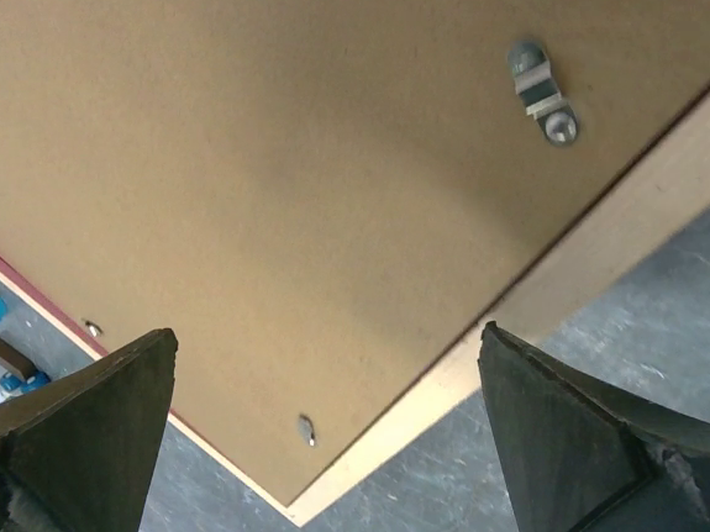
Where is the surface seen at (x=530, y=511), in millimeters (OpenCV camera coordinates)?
(37, 52, 112)

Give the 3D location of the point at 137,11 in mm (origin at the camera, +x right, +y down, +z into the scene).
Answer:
(-68, -80, 165)

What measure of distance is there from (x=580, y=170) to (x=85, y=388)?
11.6 centimetres

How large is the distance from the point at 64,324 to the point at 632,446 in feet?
1.195

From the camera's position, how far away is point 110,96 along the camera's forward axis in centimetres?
19.3

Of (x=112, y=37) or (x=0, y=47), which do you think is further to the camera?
(x=0, y=47)

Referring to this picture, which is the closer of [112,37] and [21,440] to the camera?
[21,440]

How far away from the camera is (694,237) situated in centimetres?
13.1

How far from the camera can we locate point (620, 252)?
133mm

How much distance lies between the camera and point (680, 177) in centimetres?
11.7

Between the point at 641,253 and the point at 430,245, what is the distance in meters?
0.053

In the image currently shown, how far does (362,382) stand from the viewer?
0.215 m

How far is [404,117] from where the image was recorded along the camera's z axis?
14.1 cm

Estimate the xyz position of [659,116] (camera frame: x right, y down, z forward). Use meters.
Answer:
(0.063, -0.031, 0.113)

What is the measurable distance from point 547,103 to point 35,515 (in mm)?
125

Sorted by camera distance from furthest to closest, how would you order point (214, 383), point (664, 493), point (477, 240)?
point (214, 383), point (477, 240), point (664, 493)

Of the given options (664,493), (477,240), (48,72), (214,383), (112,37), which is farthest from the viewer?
(214,383)

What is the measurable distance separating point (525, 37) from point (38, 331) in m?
0.480

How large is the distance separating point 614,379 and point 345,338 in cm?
8.9

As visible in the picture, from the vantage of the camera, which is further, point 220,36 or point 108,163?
point 108,163

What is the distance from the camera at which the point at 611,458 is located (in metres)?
0.080

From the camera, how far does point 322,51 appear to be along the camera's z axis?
0.464 ft

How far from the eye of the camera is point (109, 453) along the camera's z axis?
0.101 meters
